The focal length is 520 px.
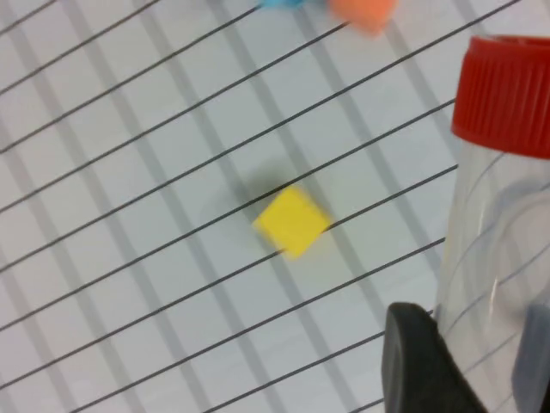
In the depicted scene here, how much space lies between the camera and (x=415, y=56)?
0.347m

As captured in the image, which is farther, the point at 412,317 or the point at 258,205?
the point at 258,205

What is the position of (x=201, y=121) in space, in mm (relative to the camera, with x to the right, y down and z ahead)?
(-54, -63, 369)

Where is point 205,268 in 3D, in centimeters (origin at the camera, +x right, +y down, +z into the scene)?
(-5.1, 4.0, 36.8)

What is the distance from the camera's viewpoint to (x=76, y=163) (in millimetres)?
383

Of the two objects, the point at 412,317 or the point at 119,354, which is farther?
the point at 119,354

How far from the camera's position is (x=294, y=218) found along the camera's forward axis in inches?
12.90

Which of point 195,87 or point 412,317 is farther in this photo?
point 195,87

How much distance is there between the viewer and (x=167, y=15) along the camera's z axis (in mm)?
372

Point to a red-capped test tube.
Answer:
(503, 198)

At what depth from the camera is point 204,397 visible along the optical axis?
368 mm

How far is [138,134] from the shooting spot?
376 millimetres

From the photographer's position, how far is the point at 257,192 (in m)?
0.362

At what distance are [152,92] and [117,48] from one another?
4.2cm

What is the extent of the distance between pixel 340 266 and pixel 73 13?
0.869ft

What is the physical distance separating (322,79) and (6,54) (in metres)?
0.237

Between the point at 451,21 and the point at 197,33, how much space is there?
172 mm

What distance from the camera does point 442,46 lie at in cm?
34.4
